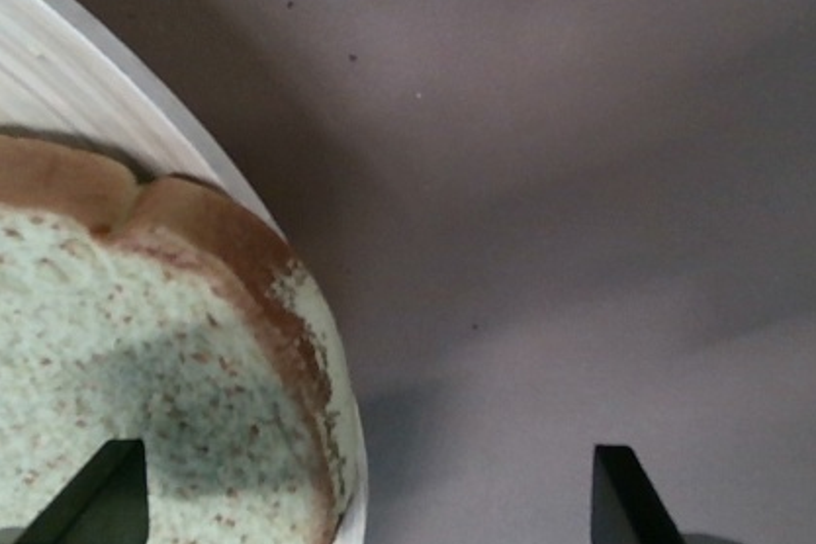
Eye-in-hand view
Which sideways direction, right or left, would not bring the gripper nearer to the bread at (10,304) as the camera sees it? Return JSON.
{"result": "right"}
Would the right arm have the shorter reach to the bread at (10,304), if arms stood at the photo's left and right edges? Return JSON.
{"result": "no"}
